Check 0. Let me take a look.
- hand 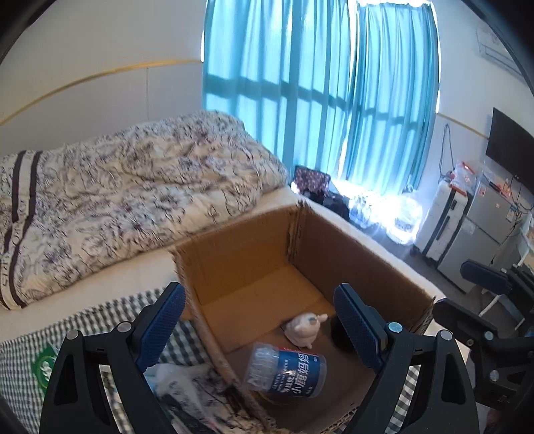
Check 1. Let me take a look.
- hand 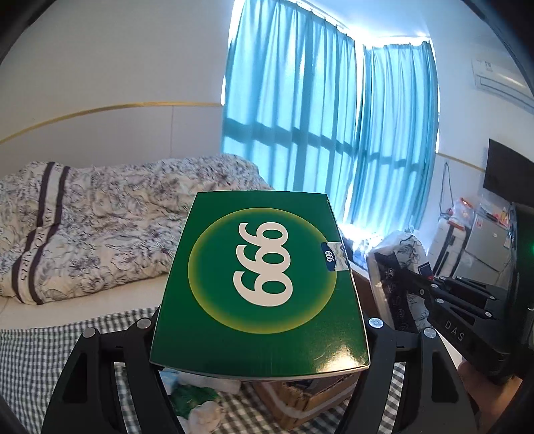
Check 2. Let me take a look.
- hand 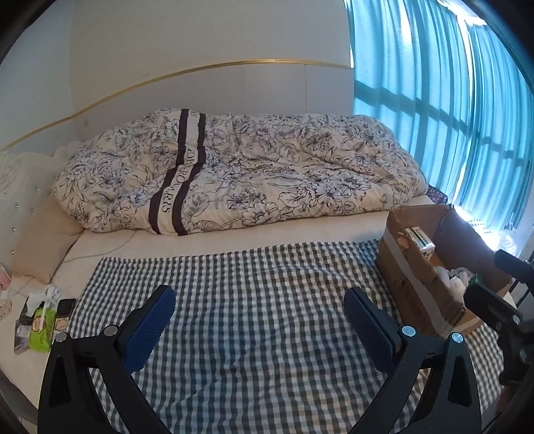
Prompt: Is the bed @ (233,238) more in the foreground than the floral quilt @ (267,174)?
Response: Yes.

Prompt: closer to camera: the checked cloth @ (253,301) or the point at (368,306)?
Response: point at (368,306)

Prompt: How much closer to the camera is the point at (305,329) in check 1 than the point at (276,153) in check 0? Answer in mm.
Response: 1541

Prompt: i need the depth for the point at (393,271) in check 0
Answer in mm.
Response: 218

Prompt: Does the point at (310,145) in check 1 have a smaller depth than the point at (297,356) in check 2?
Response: No.

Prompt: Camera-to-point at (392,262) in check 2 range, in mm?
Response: 342

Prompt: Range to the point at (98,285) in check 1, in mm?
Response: 394

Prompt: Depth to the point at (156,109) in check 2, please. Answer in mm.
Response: 1010

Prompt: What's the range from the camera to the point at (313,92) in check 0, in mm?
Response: 1476

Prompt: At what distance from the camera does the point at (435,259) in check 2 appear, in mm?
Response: 388

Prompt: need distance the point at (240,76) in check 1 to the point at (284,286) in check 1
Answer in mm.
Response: 1524

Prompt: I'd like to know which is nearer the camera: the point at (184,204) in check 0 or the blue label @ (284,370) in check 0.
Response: blue label @ (284,370) in check 0

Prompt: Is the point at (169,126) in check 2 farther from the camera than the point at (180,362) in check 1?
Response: Yes.

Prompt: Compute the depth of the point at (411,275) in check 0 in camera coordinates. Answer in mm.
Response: 387

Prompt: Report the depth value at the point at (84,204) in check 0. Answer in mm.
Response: 463

